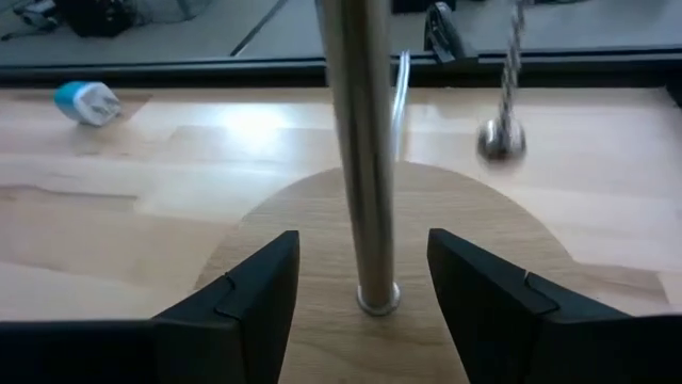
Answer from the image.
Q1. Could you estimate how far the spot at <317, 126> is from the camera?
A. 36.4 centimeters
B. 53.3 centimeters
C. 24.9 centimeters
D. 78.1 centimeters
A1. C

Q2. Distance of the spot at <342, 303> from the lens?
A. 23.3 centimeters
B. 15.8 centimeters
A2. B

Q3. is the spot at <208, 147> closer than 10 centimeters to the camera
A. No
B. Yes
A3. A

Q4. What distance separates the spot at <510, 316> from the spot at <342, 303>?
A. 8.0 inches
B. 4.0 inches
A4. B

